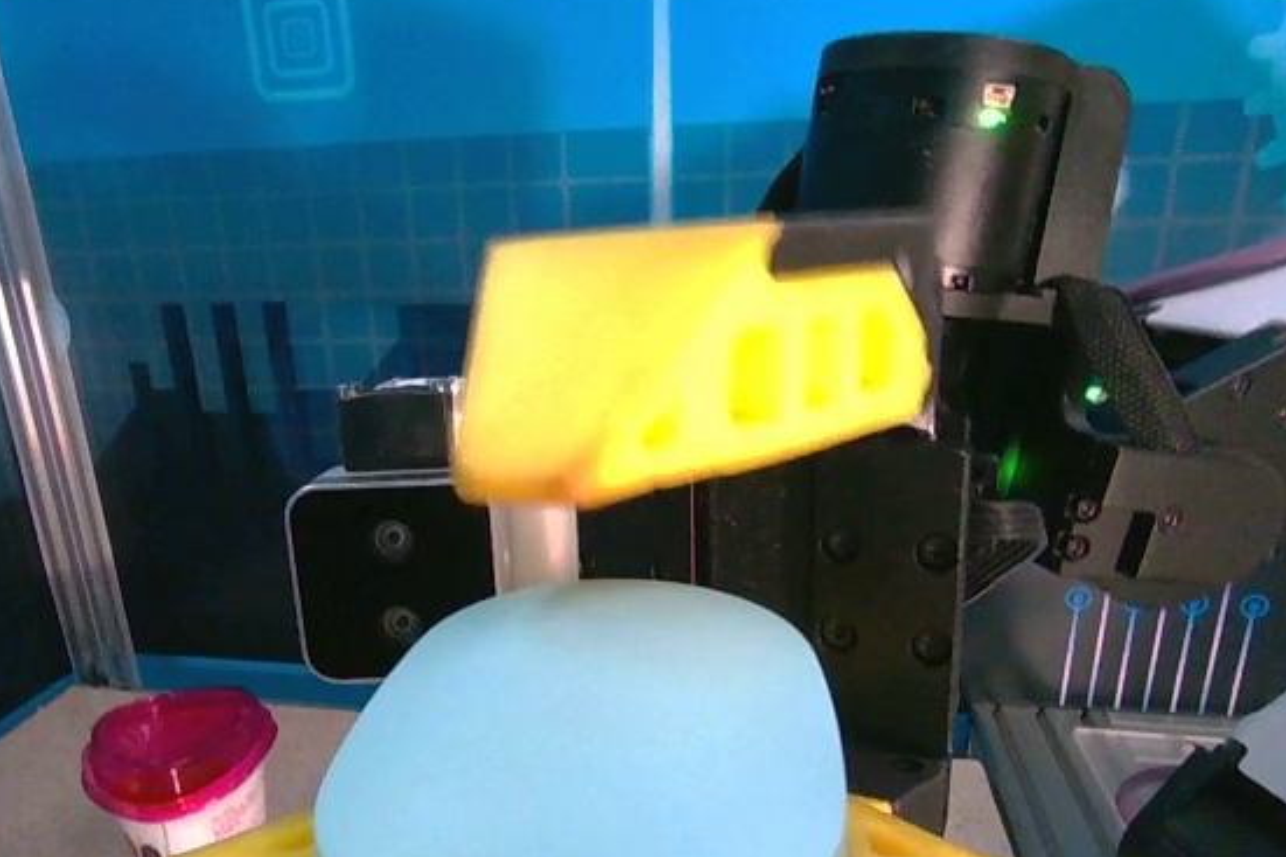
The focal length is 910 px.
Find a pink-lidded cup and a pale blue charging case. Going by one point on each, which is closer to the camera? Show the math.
Pink-lidded cup: pixel (171, 764), depth ≈ 44.7 cm
Pale blue charging case: pixel (582, 811), depth ≈ 6.1 cm
Depths: 6.1 < 44.7
Closer: pale blue charging case
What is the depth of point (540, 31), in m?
0.576
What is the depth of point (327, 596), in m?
0.180
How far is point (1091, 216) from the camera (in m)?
0.210
